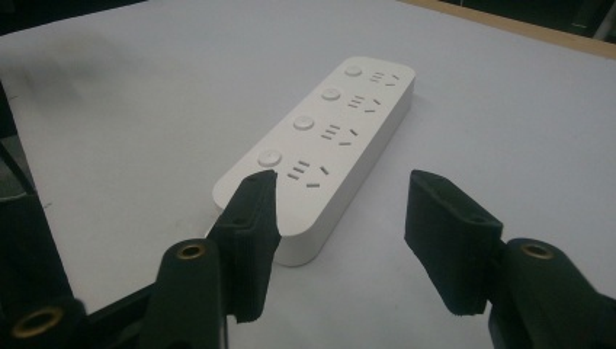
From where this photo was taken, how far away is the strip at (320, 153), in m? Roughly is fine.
0.20 metres
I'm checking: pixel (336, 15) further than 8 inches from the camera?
Yes
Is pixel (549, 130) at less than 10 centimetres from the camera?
No
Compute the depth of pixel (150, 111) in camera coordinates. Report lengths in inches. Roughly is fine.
12 inches
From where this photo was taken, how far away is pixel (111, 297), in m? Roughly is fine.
0.18 metres
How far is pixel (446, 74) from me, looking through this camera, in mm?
331 millimetres
